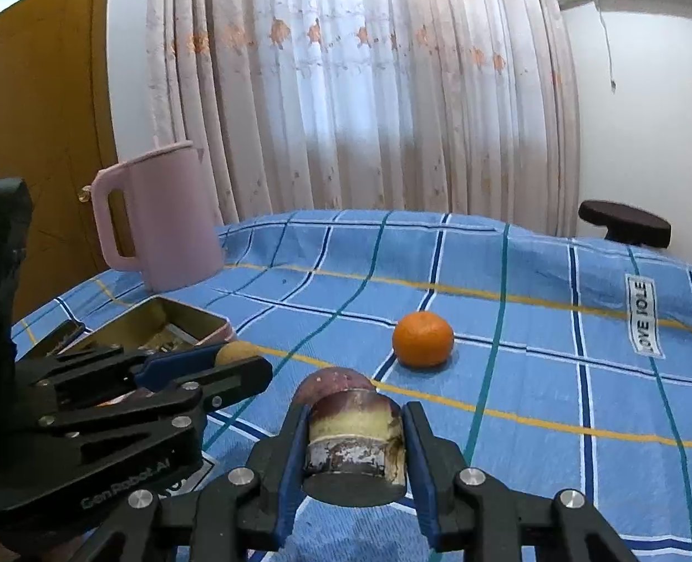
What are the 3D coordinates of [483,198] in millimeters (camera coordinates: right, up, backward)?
(683, 432, -1585)

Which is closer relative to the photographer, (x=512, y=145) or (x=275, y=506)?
(x=275, y=506)

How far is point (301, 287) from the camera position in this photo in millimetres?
410

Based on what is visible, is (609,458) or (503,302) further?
(503,302)

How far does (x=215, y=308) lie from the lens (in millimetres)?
373

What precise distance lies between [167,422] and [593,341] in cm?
31.2

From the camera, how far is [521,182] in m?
1.746

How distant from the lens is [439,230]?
0.386 meters

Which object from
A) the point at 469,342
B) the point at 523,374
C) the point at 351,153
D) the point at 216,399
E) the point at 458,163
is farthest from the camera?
the point at 458,163

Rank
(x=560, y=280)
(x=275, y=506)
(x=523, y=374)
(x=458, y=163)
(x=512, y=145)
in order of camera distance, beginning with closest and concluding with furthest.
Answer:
(x=275, y=506)
(x=523, y=374)
(x=560, y=280)
(x=458, y=163)
(x=512, y=145)

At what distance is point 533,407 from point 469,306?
0.468ft

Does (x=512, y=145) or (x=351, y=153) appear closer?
(x=351, y=153)

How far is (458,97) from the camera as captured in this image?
4.322 ft

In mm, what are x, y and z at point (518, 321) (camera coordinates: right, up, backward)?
(158, -34, -283)

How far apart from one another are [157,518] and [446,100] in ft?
5.250

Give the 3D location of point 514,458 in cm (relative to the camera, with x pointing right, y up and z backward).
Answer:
(9.6, -9.8, -15.6)

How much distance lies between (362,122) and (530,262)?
1.079 meters

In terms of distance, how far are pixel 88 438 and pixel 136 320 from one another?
27.9 cm

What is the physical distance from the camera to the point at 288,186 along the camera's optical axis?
112.7cm

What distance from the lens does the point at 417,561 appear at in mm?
113

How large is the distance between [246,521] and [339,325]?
256mm

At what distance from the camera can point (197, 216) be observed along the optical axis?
1.542 ft

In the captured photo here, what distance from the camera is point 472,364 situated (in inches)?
9.43
